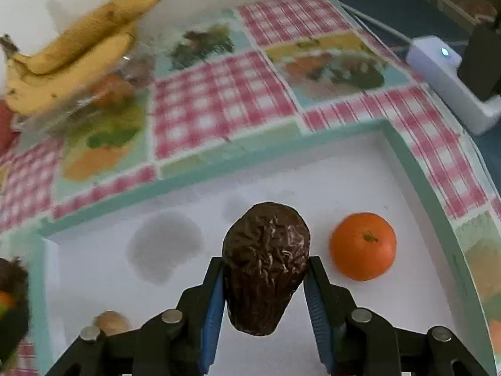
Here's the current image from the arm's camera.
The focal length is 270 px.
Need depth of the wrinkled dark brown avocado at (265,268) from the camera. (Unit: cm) Looks like 9.9 centimetres.
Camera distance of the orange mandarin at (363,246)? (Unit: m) 0.135 metres or so.
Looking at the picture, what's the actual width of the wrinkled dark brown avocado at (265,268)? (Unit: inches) Around 1.3 inches across.
